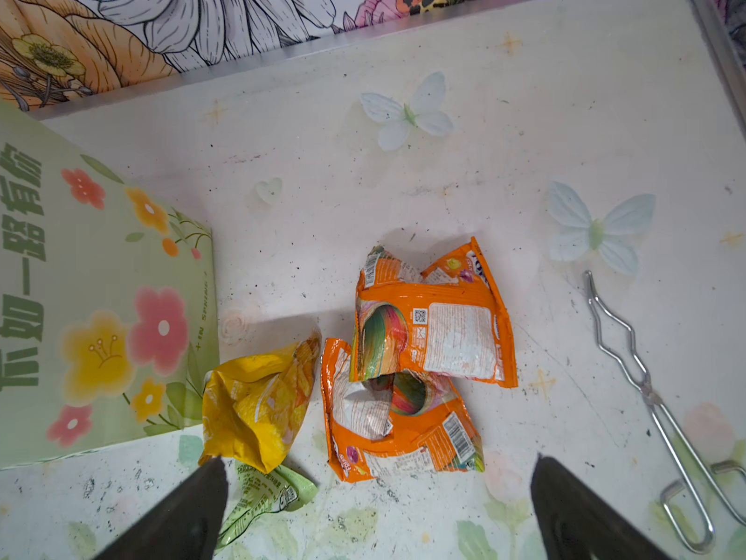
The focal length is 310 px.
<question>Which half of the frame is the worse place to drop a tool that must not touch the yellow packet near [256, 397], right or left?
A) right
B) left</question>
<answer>B)</answer>
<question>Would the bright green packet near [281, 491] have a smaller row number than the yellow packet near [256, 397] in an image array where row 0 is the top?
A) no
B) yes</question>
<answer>A)</answer>
